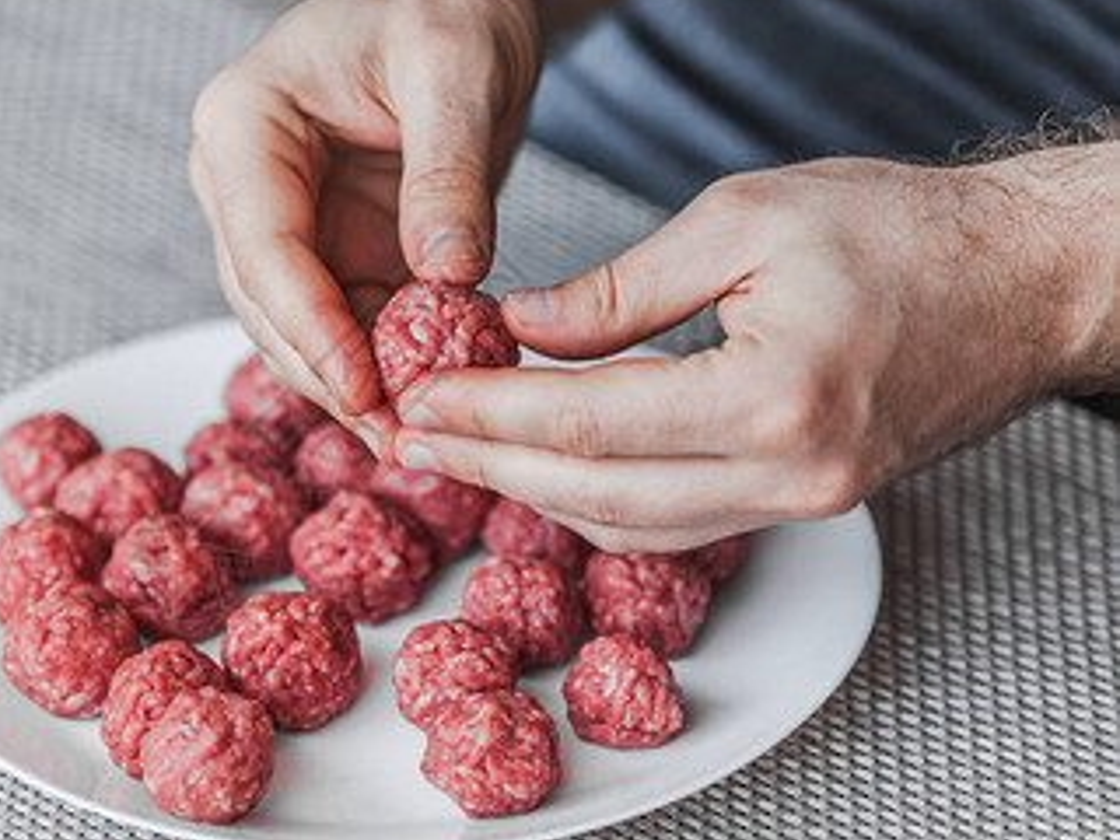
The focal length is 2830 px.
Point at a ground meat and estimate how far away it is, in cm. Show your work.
Position in the image: (439, 334)
Edge pixels: (372, 344), (505, 327)
Span in the image = sqrt((505 - 372)^2 + (344 - 327)^2) = 134 px
Actual span ≈ 3.6 cm
Distance = focal length * actual span / span in the image = 2830 * 3.6 / 134 = 76.0 cm
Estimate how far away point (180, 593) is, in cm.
78.8
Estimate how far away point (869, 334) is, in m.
0.714
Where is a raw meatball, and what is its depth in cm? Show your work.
Position in the image: (495, 754)
Edge pixels: (428, 743), (561, 764)
Span in the image = sqrt((561 - 428)^2 + (764 - 743)^2) = 135 px
Actual span ≈ 3.5 cm
Distance = focal length * actual span / span in the image = 2830 * 3.5 / 135 = 73.4 cm
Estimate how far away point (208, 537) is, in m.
0.814
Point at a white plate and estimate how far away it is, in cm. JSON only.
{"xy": [365, 743], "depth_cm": 76.4}
